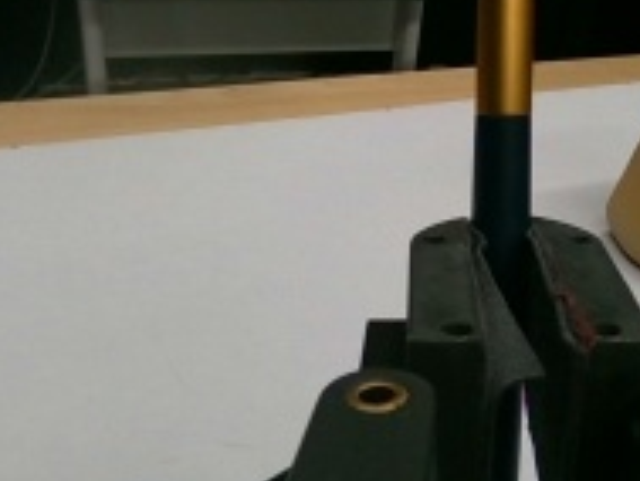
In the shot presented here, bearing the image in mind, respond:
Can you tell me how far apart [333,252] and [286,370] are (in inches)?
2.93

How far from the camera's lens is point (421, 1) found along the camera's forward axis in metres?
1.796

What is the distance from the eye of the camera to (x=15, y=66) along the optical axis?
5.382 feet

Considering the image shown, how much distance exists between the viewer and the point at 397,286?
29.6 centimetres

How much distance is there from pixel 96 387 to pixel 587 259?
19.5 cm

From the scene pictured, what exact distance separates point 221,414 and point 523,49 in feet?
0.587

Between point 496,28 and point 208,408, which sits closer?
point 496,28

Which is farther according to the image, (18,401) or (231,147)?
(231,147)

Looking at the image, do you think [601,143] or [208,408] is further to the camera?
[601,143]

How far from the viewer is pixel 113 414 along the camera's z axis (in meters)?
0.233

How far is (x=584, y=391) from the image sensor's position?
7.0 cm

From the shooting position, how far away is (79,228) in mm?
316

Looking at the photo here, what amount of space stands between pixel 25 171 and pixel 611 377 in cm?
32.7

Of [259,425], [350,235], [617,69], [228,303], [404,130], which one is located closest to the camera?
[259,425]

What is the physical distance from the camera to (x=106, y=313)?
27.2cm

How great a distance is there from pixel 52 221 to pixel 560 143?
274 mm

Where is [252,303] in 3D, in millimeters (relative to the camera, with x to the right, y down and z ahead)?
(-24, 24, 281)

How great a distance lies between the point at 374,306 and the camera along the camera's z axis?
283 mm

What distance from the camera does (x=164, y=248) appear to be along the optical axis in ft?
1.009

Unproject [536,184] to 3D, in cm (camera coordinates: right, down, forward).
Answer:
(11.4, -2.9, 37.7)

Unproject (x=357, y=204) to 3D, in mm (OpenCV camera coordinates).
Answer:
(18, -17, 346)

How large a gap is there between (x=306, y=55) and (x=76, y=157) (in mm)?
1570

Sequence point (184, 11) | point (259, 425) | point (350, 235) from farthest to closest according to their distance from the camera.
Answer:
point (184, 11)
point (350, 235)
point (259, 425)
